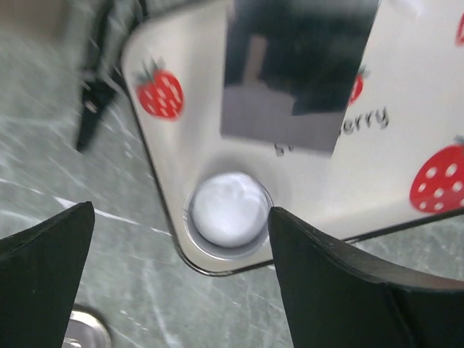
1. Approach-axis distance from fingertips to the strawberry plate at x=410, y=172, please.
The strawberry plate at x=410, y=172: 10.8 cm.
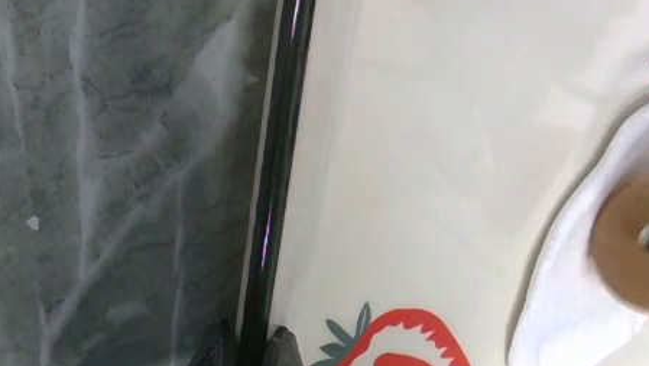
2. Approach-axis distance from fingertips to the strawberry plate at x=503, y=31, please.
The strawberry plate at x=503, y=31: 5.8 cm.
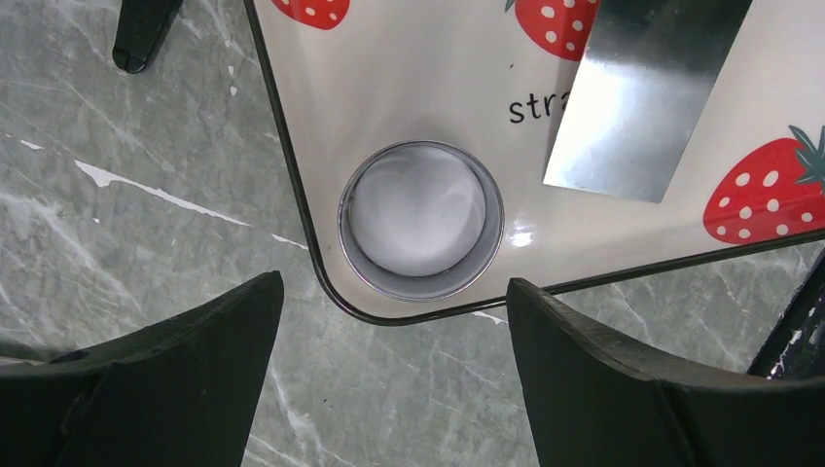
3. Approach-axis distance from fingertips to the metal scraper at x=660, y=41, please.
The metal scraper at x=660, y=41: 13.0 cm.
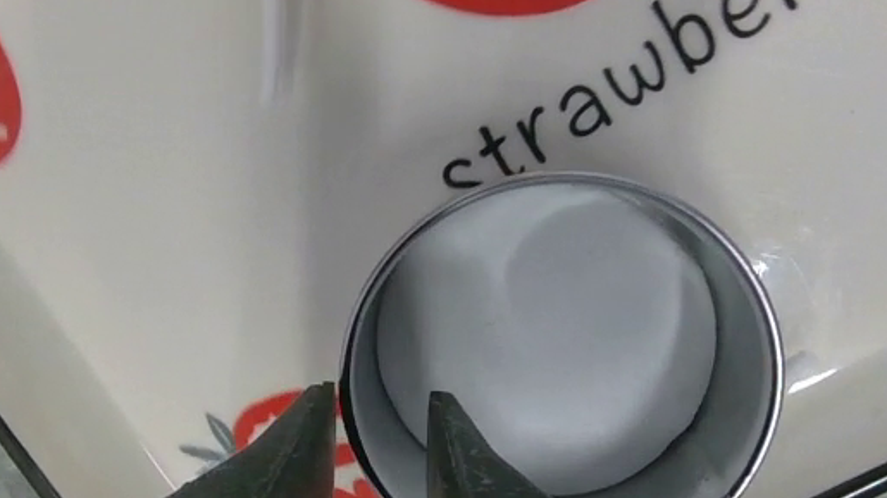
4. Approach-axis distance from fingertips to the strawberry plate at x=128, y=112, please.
The strawberry plate at x=128, y=112: 6.4 cm.
